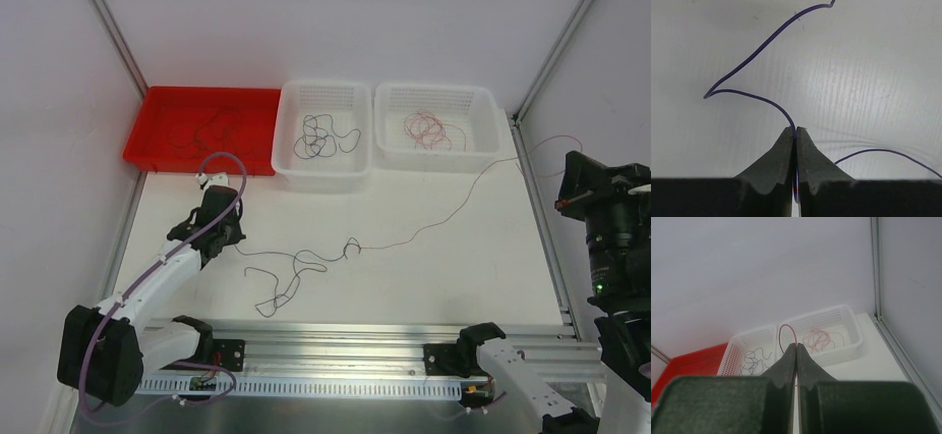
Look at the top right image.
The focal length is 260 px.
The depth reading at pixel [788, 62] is 216 mm.
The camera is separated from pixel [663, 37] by 206 mm.
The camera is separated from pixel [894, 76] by 223 mm.
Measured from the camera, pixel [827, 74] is 219 mm away.
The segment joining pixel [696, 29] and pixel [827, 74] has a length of 113 mm.
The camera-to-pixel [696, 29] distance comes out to 207 mm.
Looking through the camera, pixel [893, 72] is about 222 mm away.
